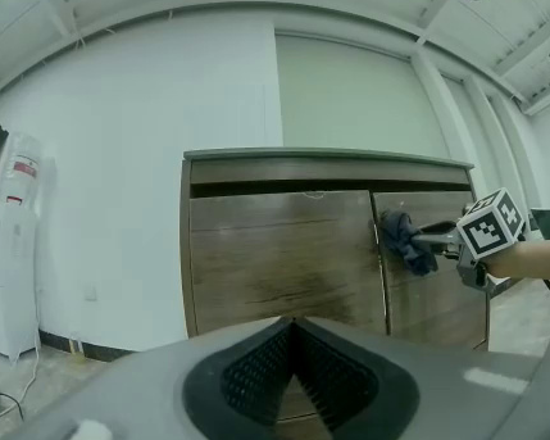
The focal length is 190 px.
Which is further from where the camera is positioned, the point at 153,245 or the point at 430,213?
the point at 153,245

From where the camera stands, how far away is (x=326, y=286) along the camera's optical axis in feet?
1.09

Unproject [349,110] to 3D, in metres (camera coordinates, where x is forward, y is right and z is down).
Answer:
(1.308, 0.559, -0.842)

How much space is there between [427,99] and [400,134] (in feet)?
2.42

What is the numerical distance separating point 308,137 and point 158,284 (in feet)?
4.04

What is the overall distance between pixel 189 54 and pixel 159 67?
0.22 m

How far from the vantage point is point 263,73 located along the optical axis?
1.07 m

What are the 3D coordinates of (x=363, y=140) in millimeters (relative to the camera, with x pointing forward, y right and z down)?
(1270, 638, -585)

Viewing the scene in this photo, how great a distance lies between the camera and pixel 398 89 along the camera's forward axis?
4.598 ft

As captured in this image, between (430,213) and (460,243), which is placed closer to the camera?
(460,243)

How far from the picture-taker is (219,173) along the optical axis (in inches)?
13.89

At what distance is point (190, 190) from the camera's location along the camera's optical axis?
13.49 inches

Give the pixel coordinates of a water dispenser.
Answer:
(8, 245)

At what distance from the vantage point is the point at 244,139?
0.97 metres

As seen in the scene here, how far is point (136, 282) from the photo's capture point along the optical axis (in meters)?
0.79

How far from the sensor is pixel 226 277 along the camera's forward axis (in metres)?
0.32

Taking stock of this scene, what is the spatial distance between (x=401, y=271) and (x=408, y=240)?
71 millimetres

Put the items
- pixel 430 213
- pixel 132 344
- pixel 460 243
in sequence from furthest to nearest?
pixel 132 344 > pixel 430 213 > pixel 460 243
